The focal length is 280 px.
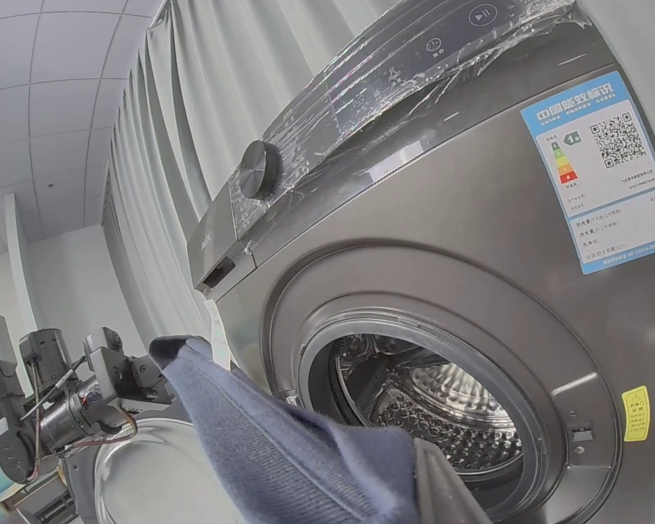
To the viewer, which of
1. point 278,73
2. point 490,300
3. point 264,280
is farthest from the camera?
point 278,73

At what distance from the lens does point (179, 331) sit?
1.867 meters

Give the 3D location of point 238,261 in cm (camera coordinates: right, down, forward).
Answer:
(-11.8, -0.2, 38.2)

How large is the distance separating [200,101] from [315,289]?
147.6 centimetres

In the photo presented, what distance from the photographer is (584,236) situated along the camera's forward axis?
0.124m

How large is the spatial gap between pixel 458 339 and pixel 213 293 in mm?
404

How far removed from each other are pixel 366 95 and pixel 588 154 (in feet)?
0.523

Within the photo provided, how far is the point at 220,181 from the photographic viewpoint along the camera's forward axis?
4.395 ft

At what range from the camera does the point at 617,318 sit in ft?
0.379

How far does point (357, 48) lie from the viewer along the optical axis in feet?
0.674

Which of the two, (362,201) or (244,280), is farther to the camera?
(244,280)

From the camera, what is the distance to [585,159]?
115 millimetres

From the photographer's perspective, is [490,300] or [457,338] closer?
[490,300]

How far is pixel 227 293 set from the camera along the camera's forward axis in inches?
17.23

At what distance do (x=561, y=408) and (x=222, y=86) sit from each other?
156.7 cm

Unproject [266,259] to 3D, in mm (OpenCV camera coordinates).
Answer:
(-72, -3, 341)

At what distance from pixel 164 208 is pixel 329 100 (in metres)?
1.621

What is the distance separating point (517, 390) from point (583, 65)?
23.9 centimetres

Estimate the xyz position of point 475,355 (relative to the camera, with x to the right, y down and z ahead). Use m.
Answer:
(0.117, 0.076, 0.197)

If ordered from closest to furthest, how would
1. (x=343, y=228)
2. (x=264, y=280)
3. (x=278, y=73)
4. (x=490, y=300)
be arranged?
1. (x=490, y=300)
2. (x=343, y=228)
3. (x=264, y=280)
4. (x=278, y=73)

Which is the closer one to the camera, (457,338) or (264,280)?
(457,338)

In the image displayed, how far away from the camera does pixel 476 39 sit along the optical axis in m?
0.135

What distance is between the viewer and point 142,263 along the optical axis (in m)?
2.076
